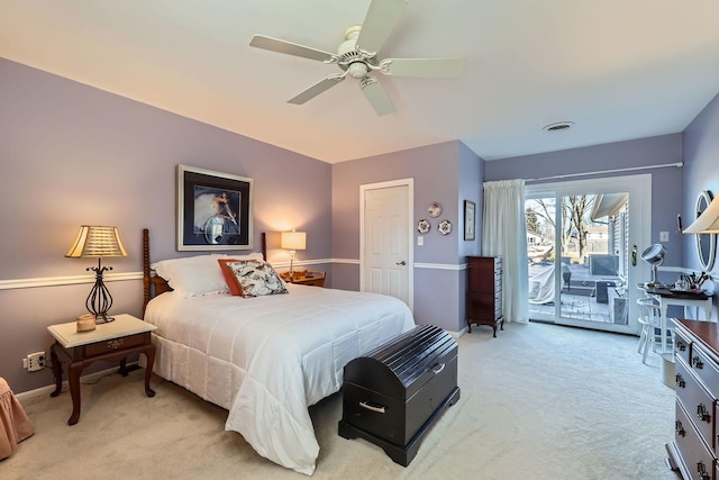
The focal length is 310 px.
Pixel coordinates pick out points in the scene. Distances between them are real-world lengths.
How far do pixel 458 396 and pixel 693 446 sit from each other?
125 cm

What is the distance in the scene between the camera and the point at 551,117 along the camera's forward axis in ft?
10.5

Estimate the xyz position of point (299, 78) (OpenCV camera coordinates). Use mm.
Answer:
(-474, -1276, 2424)

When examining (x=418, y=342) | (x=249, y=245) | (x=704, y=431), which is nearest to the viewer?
(x=704, y=431)

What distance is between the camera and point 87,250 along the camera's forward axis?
2.29 metres

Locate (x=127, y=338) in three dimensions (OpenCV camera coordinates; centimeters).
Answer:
(-170, 72, 225)

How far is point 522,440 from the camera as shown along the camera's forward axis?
6.28 feet

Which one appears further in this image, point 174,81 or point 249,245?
point 249,245

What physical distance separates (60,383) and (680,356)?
413 cm

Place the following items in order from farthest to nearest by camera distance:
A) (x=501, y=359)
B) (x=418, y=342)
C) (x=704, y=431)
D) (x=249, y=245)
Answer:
(x=249, y=245), (x=501, y=359), (x=418, y=342), (x=704, y=431)

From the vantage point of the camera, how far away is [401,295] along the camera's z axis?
436 centimetres

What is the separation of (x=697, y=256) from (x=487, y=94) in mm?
2712

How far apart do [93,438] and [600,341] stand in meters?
4.96

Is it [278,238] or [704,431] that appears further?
[278,238]

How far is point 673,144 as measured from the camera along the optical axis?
11.9 feet

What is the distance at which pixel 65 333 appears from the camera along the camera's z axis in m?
2.16

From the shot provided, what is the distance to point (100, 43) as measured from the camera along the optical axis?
2.06 meters

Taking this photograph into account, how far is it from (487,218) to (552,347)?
198cm

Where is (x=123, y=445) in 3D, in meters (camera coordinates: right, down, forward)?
(-1.41, 1.23, 1.83)

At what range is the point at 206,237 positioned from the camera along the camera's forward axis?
3396mm

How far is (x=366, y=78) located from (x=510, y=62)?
3.47 feet

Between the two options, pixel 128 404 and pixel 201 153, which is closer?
pixel 128 404

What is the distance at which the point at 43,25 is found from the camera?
6.23 feet
